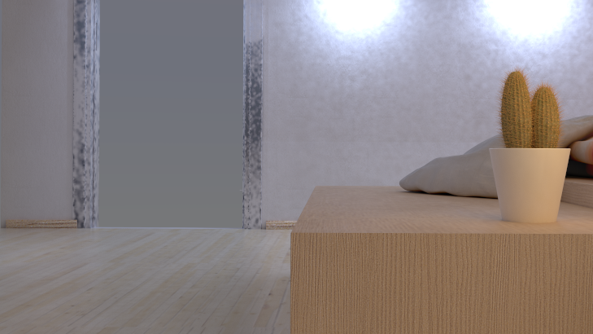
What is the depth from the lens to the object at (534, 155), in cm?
131.9
